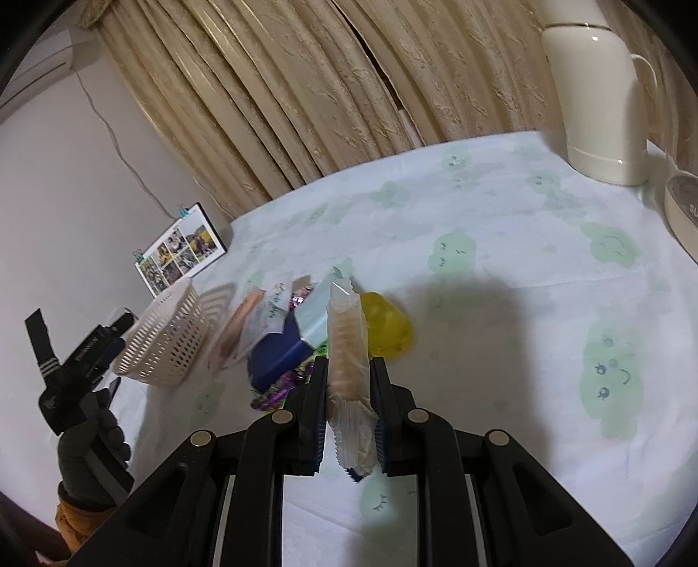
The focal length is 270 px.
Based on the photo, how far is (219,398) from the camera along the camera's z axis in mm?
235

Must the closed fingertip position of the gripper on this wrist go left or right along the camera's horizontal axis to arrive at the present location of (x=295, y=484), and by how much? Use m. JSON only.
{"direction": "left", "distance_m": 0.035}

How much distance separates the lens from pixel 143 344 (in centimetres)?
34.0

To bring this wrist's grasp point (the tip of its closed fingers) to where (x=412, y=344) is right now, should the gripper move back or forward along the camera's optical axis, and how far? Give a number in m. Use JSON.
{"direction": "forward", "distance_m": 0.052}

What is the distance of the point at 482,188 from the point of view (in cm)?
27.0

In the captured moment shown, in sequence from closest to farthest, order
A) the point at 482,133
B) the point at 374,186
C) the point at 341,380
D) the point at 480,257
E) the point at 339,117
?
the point at 341,380 → the point at 480,257 → the point at 374,186 → the point at 482,133 → the point at 339,117

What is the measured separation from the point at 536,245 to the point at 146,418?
1.661ft

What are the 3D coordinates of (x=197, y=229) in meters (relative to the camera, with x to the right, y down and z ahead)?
(-0.355, -0.160, 0.552)

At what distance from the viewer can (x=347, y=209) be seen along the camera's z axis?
398mm

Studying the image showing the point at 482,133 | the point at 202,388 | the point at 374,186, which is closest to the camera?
the point at 202,388

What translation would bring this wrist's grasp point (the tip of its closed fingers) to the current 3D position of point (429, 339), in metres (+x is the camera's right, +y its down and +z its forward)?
(0.055, -0.007, 0.048)

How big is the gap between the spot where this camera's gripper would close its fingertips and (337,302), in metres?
0.036

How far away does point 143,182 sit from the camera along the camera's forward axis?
0.928m

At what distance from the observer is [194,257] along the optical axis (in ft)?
1.900

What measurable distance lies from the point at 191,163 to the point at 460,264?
137.1cm

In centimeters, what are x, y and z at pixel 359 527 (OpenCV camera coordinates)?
(0.7, 12.7, 10.7)

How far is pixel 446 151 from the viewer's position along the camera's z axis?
1.147 feet

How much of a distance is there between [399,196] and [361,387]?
308mm

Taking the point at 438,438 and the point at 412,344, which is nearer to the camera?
the point at 438,438

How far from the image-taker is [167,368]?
0.258 m

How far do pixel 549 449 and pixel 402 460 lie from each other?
0.095 metres

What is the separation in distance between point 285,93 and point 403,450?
3.139 ft

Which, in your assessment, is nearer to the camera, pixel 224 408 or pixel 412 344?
pixel 412 344

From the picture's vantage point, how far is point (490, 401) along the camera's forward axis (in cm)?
12.6

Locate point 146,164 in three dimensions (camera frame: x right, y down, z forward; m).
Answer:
(-0.985, -0.650, 0.921)

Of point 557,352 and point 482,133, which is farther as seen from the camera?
point 482,133

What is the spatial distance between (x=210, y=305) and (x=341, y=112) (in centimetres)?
76.4
